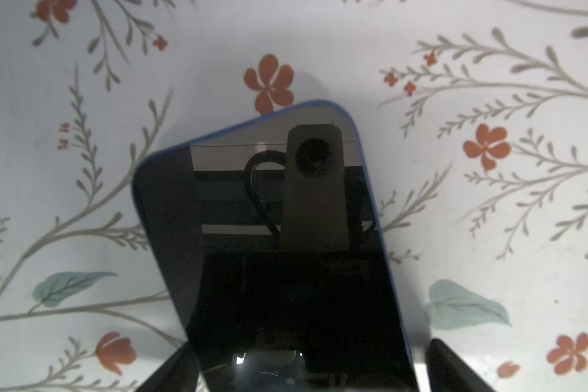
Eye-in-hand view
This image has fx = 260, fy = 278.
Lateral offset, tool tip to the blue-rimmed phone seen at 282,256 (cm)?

left by 1.0 centimeters

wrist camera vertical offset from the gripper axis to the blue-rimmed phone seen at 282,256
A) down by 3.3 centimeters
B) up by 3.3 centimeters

B) up by 3.3 centimeters

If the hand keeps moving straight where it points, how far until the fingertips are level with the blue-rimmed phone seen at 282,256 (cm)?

1.1 centimeters

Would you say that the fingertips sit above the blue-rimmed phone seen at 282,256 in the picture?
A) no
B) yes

A) no

